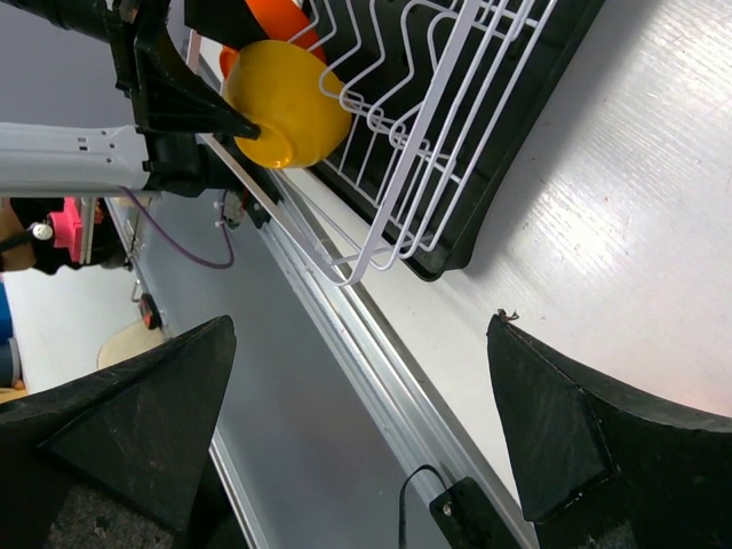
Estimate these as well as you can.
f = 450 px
Question: is point (614,398) more distant from the lens than point (64,150)
Answer: No

Question: What depth would a depth sensor at the camera report for point (164,501) in cm?
Answer: Approximately 10.1 cm

Question: Estimate how far from the lens point (270,45) is. (Unit: cm)
Answer: Approximately 34.2 cm

Question: what depth is point (81,370) at
(Unit: cm)
Answer: Approximately 239.5 cm

Question: I need to know: is point (389,40) nearer the camera than point (593,80) is?
Answer: No

Question: Distance of point (64,150) relative to point (614,398) in cm?
Answer: Approximately 57.5 cm

Question: Point (81,370) and point (389,40): distance in cm?
Answer: Approximately 267.6 cm

